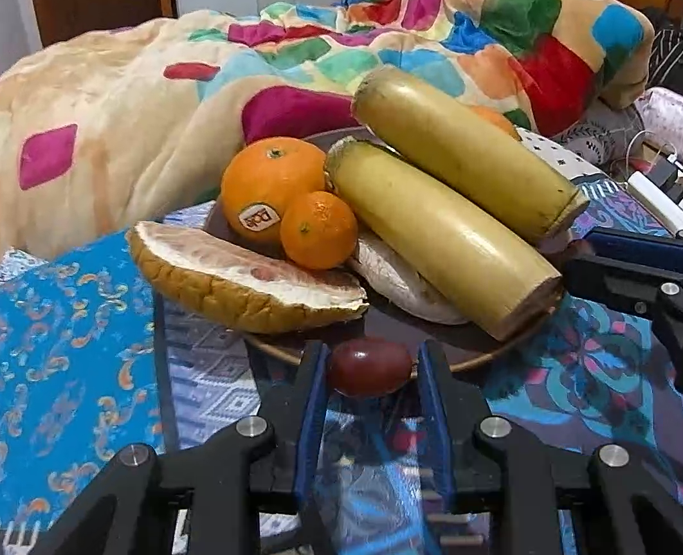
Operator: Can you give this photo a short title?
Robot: Gripper at a plate of fruit
Operator: Is the sticker at (258, 218) less than 300 mm away from where the picture was taken?
Robot: yes
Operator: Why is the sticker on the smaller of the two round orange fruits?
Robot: The sticker is actually on the larger orange fruit, not the smaller one.
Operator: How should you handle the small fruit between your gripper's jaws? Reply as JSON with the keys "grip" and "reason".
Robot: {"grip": "light and steady", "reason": "a small, smooth fruit could be crushed or slip out if squeezed too hard"}
Operator: Camera distance of the small dark red fruit at (370, 366) in millimetres?
Robot: 113
Operator: Please estimate how far the sticker at (258, 218) lies from the colourful quilt at (311, 56). Give it in millimetres.
Robot: 451
Operator: Tell me how far into the scene the colourful quilt at (311, 56) sits, measured from the camera. Give it in millimetres.
Robot: 518
